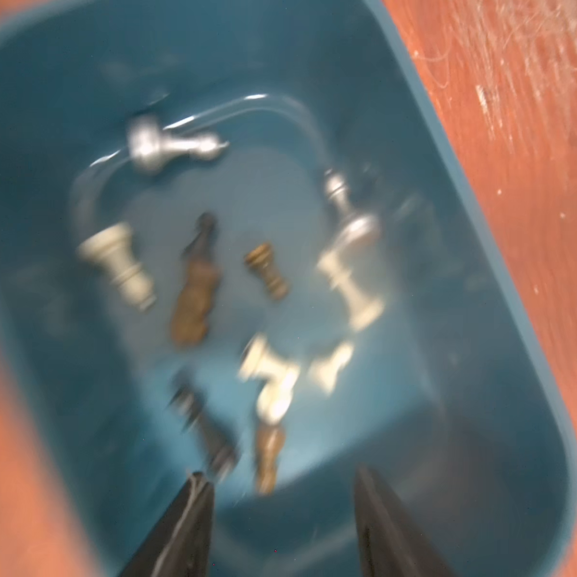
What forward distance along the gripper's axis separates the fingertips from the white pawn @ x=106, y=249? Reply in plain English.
88 millimeters.

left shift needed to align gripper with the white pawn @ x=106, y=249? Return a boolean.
true

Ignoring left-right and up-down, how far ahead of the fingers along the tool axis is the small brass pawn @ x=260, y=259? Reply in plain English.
Looks like 99 millimeters.

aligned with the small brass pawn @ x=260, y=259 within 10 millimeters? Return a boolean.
false

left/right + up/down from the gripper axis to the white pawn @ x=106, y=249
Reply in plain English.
It's 90 millimeters to the left and 34 millimeters up in the gripper's frame.

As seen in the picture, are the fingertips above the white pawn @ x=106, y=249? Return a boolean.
False.

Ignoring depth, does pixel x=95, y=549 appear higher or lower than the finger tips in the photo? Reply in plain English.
Pixel x=95, y=549 is lower in the photo.

